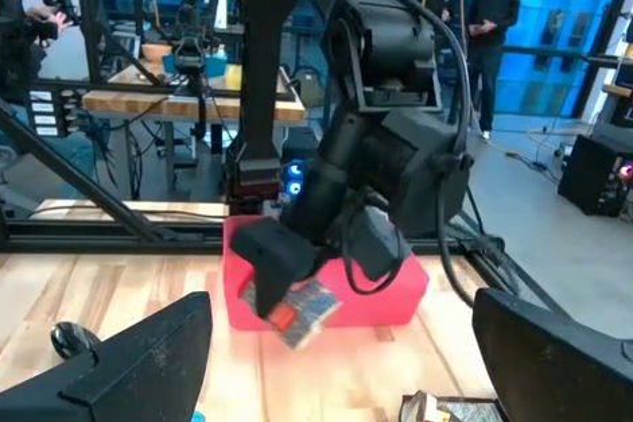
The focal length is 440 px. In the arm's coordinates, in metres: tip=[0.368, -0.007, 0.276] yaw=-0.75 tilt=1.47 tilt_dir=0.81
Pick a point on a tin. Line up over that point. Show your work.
Tin: pixel (307, 304)
Where the gripper would land: below the image
Offset right in the image ≈ -0.006 m
Offset up in the image ≈ 0.249 m
Image right, in the arm's axes = (cos(yaw), sin(yaw)) = (cos(-0.75), sin(-0.75)) = (0.732, -0.682)
Image up, in the arm's axes = (-sin(yaw), cos(yaw)) = (0.682, 0.732)
Move = offset right × image right + offset up × image up = -0.006 × (0.732, -0.682) + 0.249 × (0.682, 0.732) = (0.165, 0.186) m
Target = tip + move = (0.368, -0.007) + (0.165, 0.186) = (0.533, 0.179) m
Distance to move = √(0.165² + 0.186²) = 0.249 m
Lined up before moving (within 0.02 m)? 0.249 ≥ 0.02, so no
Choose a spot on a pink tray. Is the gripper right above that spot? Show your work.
Pink tray: pixel (402, 293)
Where the gripper would land: below the image
Offset right in the image ≈ 0.110 m
Offset up in the image ≈ 0.360 m
Image right, in the arm's axes = (cos(yaw), sin(yaw)) = (cos(-0.75), sin(-0.75)) = (0.732, -0.682)
Image up, in the arm's axes = (-sin(yaw), cos(yaw)) = (0.682, 0.732)
Move = offset right × image right + offset up × image up = 0.110 × (0.732, -0.682) + 0.360 × (0.682, 0.732) = (0.326, 0.188) m
Target = tip + move = (0.368, -0.007) + (0.326, 0.188) = (0.694, 0.181) m
Distance to move = √(0.326² + 0.188²) = 0.376 m
Lined up (within 0.02 m)? 0.376 ≥ 0.02, so no
